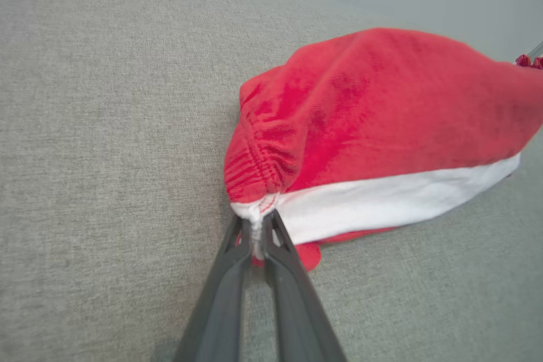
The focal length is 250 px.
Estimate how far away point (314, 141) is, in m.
0.114
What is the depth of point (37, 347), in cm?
8.3
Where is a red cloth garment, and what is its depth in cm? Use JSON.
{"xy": [391, 121], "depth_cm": 12.1}
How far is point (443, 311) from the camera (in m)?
0.141
